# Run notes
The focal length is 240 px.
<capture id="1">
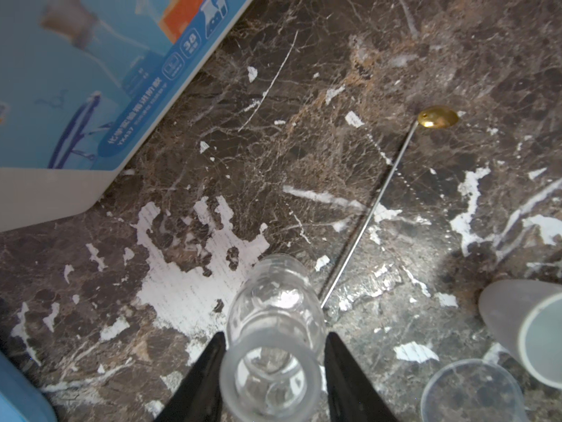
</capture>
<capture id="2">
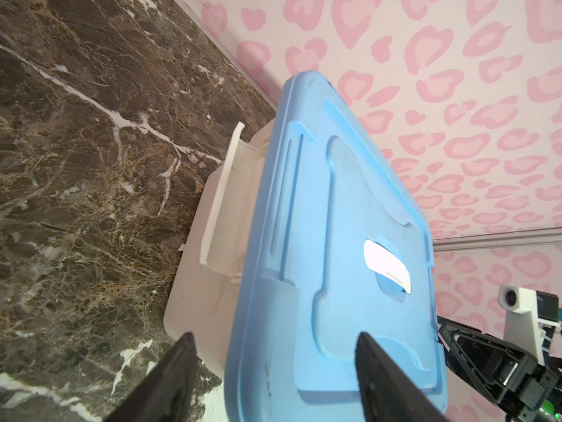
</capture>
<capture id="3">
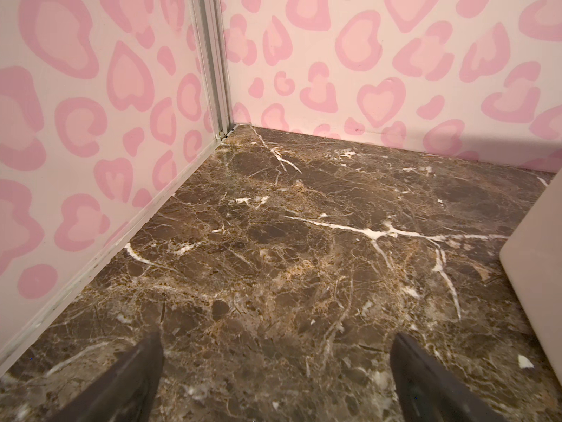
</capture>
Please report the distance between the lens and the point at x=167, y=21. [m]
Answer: around 0.330 metres
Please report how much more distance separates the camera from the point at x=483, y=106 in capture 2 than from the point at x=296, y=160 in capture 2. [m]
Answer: around 0.254 metres
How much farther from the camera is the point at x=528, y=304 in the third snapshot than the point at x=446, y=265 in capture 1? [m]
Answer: 0.047 metres
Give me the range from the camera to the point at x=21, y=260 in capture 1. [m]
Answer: around 0.164 metres
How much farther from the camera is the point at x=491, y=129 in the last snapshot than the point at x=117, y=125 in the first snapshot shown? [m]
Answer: 0.261 metres
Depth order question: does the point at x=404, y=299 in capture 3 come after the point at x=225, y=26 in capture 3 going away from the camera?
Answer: no
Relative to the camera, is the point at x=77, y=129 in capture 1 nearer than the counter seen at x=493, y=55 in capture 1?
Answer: yes
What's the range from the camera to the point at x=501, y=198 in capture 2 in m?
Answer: around 0.595 metres
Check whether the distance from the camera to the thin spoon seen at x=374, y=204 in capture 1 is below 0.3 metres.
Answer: yes
